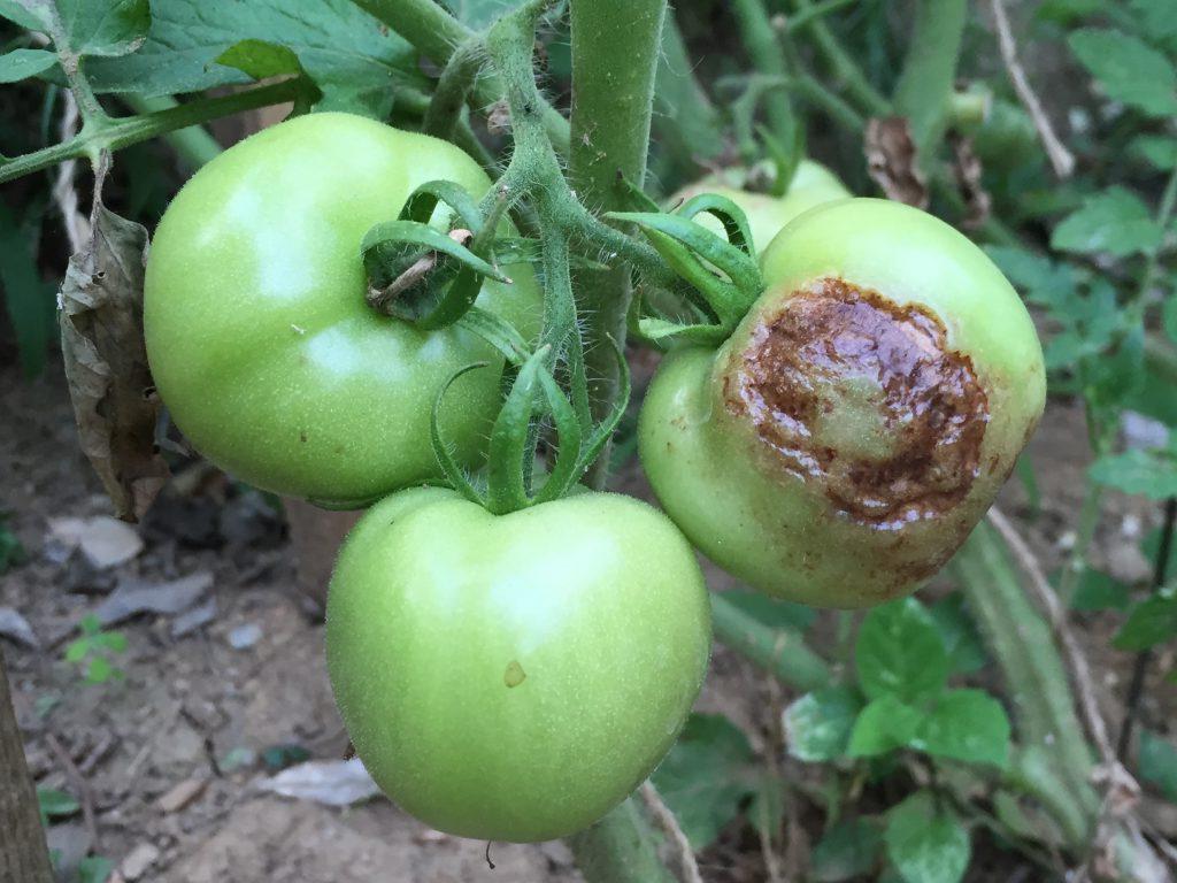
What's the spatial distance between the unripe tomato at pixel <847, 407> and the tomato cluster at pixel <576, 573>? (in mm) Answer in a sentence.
The distance of the unripe tomato at pixel <847, 407> from the tomato cluster at pixel <576, 573> is about 48mm.
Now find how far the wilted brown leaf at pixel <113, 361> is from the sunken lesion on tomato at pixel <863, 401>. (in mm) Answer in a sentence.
distance from the sunken lesion on tomato at pixel <863, 401> to the wilted brown leaf at pixel <113, 361> is roughly 126mm
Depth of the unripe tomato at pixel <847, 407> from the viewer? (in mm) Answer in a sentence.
The range from the camera to the unripe tomato at pixel <847, 407> is 257mm.
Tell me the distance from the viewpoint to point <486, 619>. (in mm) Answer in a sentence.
Looking through the camera, point <486, 619> is about 248mm away.
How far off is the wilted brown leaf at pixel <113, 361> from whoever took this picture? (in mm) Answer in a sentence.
Along the camera's viewing axis, the wilted brown leaf at pixel <113, 361> is 287mm out.
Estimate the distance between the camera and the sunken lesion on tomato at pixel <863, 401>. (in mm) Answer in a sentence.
Measured from the camera, the sunken lesion on tomato at pixel <863, 401> is 256mm away.
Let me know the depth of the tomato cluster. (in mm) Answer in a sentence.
The tomato cluster lies at roughly 250mm from the camera.
